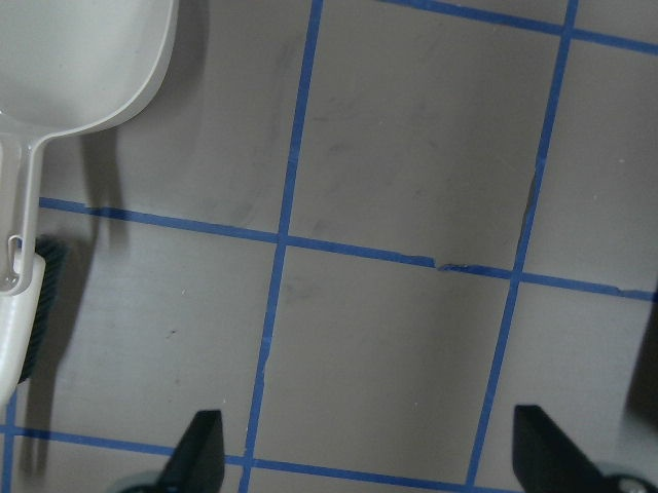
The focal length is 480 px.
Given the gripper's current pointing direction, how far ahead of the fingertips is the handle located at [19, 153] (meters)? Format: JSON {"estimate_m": 0.229}
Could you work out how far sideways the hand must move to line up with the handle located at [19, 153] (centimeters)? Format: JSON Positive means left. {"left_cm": 26.3}
